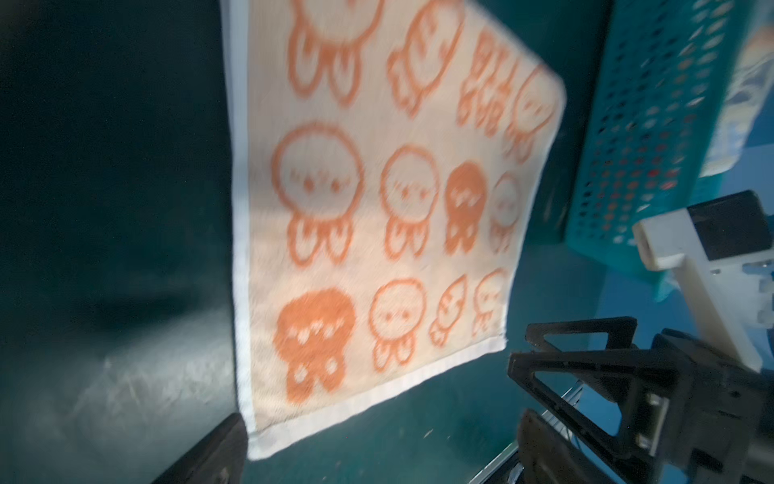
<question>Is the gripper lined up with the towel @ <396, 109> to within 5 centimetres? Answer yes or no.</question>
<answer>No.</answer>
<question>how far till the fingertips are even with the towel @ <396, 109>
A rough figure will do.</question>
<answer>11 centimetres.</answer>
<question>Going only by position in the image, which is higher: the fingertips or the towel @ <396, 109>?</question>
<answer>The towel @ <396, 109>.</answer>
